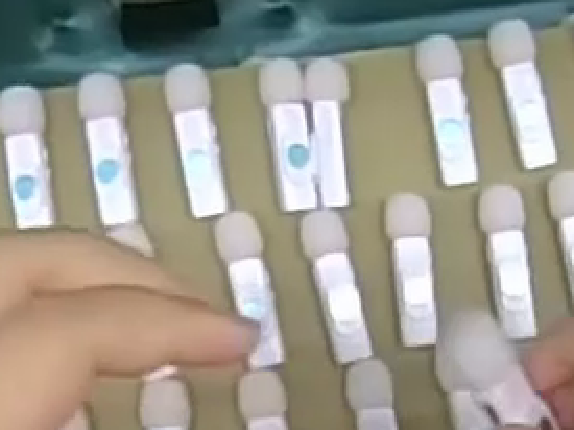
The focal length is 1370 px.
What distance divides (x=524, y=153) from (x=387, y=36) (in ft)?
0.271

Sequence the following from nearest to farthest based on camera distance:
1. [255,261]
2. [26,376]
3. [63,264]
1. [26,376]
2. [63,264]
3. [255,261]

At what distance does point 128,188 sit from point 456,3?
169mm

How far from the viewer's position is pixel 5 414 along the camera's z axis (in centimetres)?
24.0

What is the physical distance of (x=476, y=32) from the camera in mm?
600

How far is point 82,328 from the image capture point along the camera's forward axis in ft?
0.815

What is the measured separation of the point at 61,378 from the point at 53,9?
397mm

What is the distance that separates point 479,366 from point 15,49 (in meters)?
0.313

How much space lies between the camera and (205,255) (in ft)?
1.902

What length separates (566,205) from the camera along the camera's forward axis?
57.5 cm

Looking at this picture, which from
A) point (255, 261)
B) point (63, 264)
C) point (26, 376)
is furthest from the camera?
point (255, 261)

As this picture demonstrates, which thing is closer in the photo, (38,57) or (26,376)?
(26,376)

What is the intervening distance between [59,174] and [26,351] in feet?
1.142

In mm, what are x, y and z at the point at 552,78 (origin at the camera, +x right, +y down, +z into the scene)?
(115, -59, 588)

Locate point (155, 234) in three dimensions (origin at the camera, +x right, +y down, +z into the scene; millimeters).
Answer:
(-55, 8, 583)

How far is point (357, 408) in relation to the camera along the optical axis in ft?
1.866

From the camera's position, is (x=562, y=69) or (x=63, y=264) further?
(x=562, y=69)

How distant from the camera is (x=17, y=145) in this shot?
22.87 inches

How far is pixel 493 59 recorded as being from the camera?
0.585 metres

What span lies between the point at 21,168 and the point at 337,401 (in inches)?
6.43

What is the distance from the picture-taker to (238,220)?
22.56 inches

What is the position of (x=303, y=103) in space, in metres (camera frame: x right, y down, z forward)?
(0.007, -0.047, 0.579)
